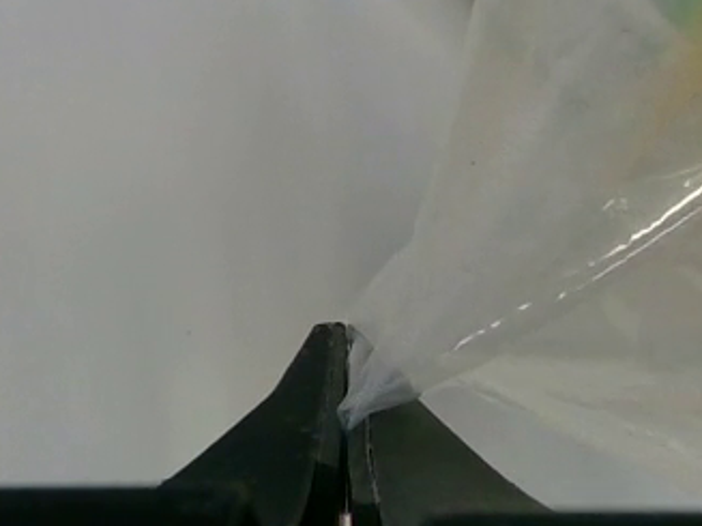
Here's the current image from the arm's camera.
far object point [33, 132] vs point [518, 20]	Point [518, 20]
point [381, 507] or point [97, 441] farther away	Point [97, 441]
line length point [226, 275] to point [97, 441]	8 cm
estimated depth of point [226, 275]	34 cm
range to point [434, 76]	41 cm
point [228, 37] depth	37 cm
